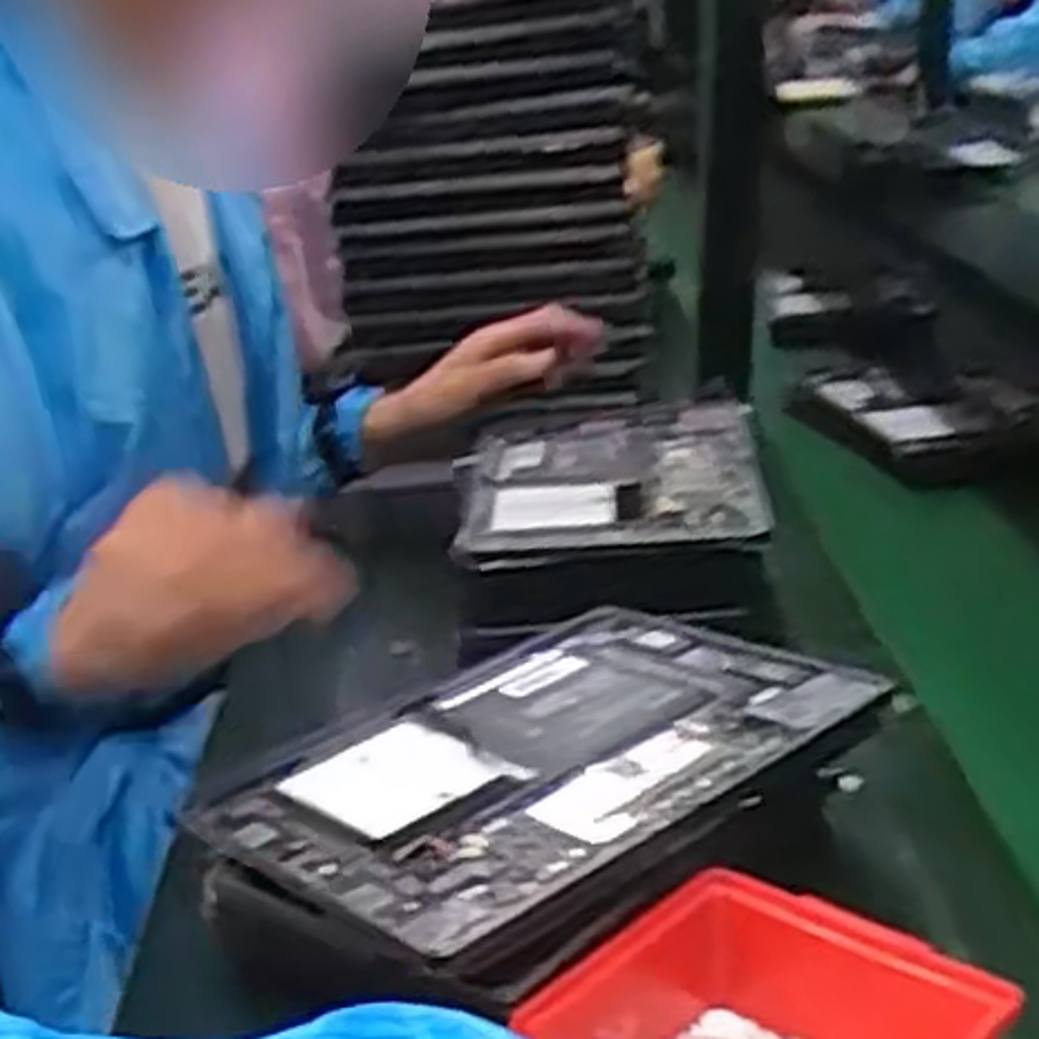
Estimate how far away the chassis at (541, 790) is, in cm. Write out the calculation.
Edges: (192, 830), (890, 684)
Actual size ~ 30.1 cm
Apparent size = sqrt((890 - 192)**2 + (830 - 684)**2) = 713 px
Focal length ~ 1470 px
Distance = focal length * actual size / apparent size = 1470 * 30.1 / 713 = 62.1 cm
